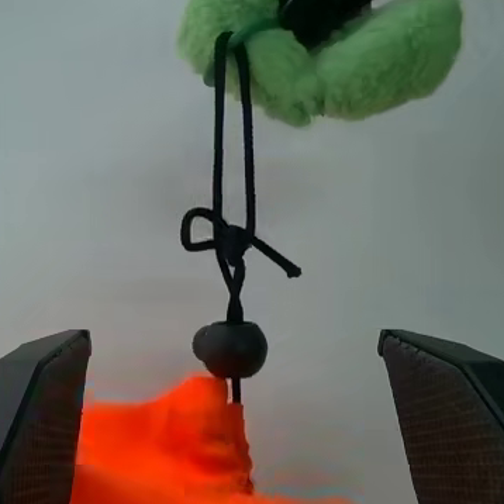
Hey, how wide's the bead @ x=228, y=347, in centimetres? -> approx. 1.8 cm
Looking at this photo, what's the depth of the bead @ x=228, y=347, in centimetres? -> approx. 13.2 cm
